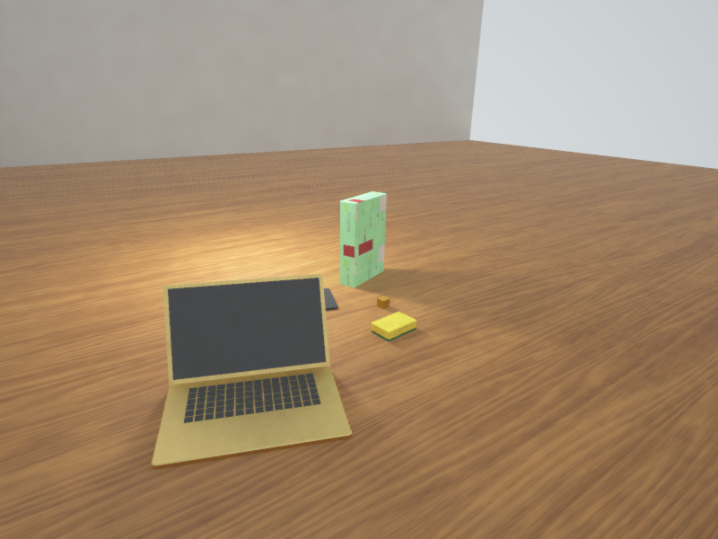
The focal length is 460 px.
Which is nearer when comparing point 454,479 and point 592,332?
point 454,479

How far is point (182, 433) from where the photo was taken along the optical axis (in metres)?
0.841

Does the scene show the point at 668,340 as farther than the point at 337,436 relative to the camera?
Yes

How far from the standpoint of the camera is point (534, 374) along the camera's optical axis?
3.480ft

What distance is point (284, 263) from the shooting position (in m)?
1.713

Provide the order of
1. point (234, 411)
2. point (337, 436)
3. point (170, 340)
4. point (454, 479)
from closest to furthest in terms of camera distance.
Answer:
point (454, 479) < point (337, 436) < point (234, 411) < point (170, 340)

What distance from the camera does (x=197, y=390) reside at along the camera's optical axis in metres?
0.962

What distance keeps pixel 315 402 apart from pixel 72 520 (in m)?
0.432

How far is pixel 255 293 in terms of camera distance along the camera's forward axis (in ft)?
3.392

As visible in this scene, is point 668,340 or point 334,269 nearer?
point 668,340

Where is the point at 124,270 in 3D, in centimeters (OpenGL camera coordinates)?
(-83.1, -0.5, -161.8)

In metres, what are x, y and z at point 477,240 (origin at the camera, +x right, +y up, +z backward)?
(0.525, 0.130, -2.031)

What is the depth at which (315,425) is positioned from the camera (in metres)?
0.867

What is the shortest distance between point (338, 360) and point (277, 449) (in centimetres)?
31.5

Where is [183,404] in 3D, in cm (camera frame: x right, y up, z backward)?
(-35.2, -27.1, -91.7)

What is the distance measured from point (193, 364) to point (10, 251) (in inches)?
51.34

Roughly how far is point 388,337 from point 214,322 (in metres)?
0.434

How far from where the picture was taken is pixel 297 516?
0.695m

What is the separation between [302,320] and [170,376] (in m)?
0.307

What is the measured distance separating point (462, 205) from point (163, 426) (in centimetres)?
216.3

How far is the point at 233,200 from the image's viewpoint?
8.780ft

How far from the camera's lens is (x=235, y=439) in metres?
0.828

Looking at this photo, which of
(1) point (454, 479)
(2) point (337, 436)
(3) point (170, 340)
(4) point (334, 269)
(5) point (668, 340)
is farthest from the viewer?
(4) point (334, 269)
